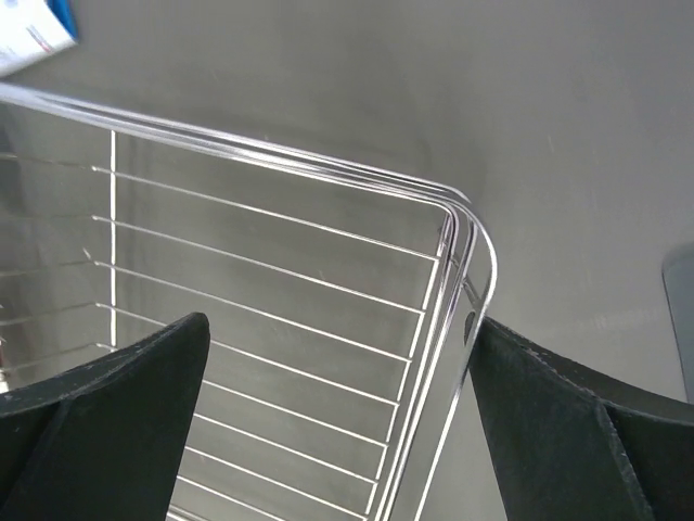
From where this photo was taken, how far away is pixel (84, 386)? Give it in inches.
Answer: 3.3 in
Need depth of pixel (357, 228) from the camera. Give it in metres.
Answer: 0.243 m
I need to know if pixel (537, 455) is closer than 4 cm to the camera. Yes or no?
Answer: no
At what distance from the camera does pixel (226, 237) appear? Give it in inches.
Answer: 10.6 in
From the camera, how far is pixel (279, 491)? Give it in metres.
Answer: 0.316 m
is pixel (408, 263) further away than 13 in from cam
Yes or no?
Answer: no
